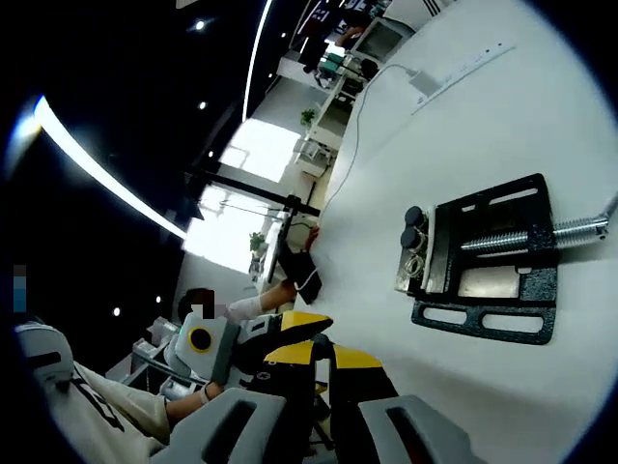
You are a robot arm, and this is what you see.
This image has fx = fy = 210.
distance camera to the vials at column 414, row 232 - 15.3 centimeters
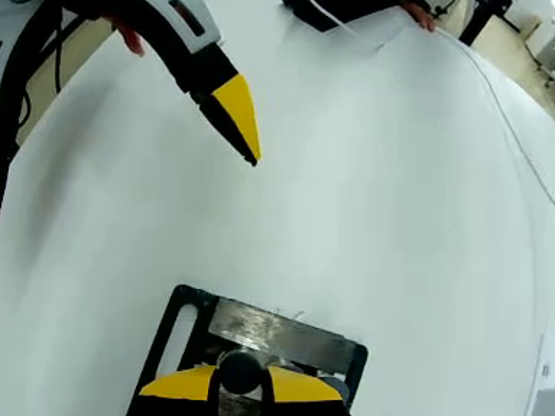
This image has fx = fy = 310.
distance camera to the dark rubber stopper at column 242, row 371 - 11.3 centimeters
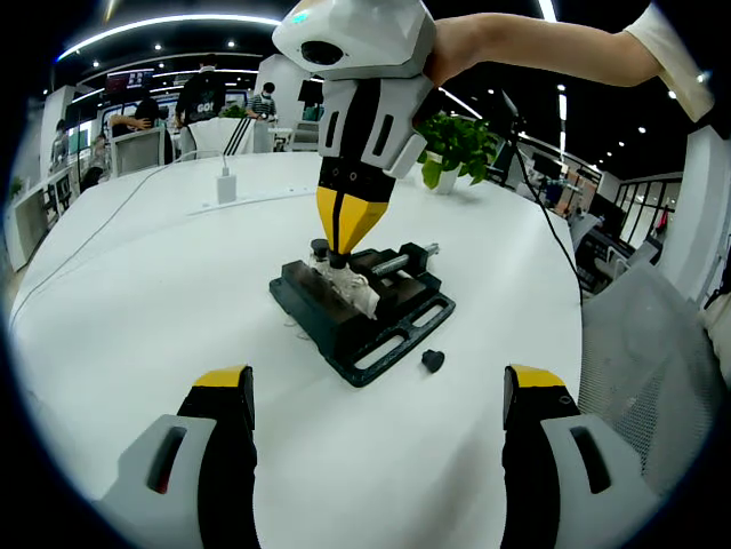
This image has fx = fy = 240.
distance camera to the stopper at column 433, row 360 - 17.9 centimeters
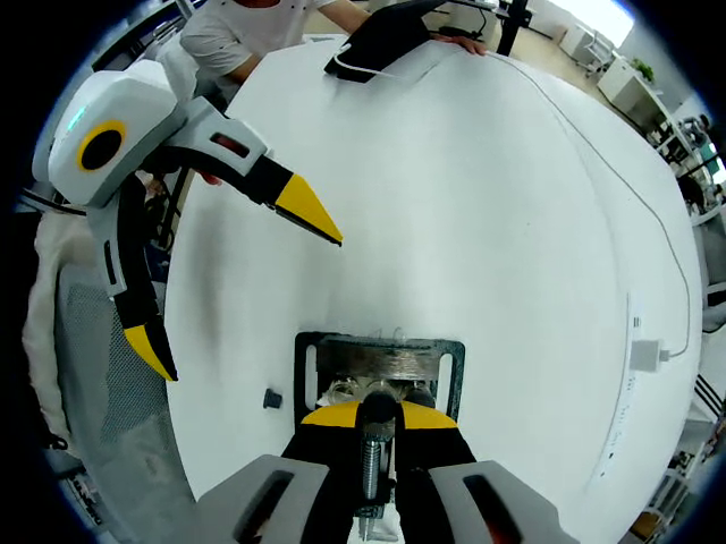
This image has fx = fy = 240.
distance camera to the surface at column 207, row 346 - 19.2 centimeters
